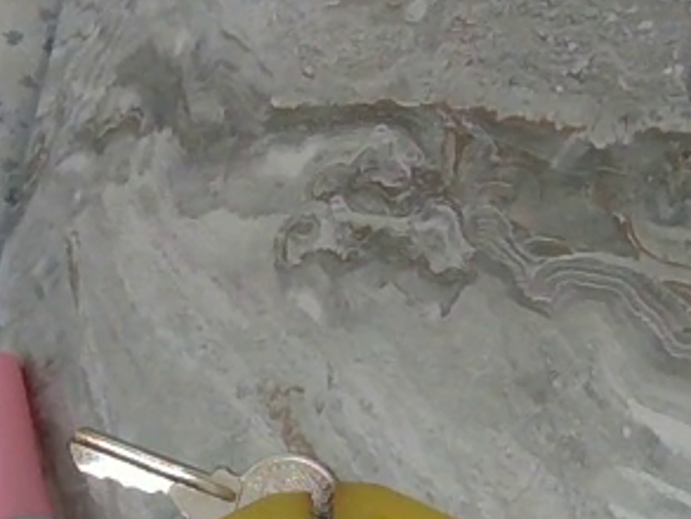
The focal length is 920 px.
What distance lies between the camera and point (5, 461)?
0.454 m

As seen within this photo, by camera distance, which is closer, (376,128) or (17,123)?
(376,128)

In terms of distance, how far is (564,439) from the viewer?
9.88 inches

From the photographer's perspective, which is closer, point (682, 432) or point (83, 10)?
point (682, 432)

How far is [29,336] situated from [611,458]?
14.79 inches

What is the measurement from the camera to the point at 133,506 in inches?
15.86

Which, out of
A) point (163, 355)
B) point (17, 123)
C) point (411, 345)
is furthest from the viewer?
point (17, 123)

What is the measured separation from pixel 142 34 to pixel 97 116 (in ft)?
0.182

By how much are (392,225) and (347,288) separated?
0.029 m

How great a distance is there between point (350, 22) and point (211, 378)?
15.5cm

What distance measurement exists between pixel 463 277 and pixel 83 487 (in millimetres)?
243

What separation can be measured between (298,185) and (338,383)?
0.277 feet

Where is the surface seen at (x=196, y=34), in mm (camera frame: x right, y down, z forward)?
(-75, -113, 452)

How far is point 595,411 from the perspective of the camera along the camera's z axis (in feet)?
0.807

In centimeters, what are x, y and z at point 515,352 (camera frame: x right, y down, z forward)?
(4.9, 2.6, 26.9)

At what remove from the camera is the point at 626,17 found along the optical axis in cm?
26.2

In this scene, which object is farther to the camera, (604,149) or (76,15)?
(76,15)

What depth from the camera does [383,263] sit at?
1.043 ft

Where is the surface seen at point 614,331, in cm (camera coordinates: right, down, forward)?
(7.0, 1.9, 24.6)

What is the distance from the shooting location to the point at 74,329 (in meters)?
0.484

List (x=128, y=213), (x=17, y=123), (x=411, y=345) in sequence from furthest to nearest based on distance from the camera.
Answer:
(x=17, y=123) > (x=128, y=213) > (x=411, y=345)

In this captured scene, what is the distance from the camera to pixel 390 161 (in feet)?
1.067

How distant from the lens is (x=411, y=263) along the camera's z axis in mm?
308
